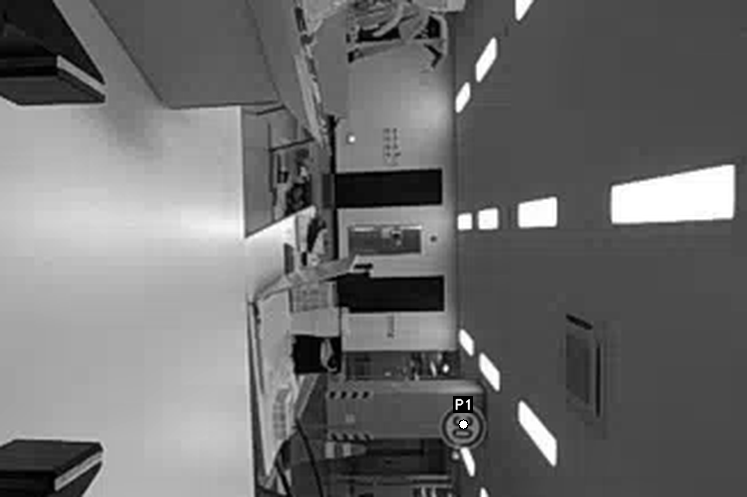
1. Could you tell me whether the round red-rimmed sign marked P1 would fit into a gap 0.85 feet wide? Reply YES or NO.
NO
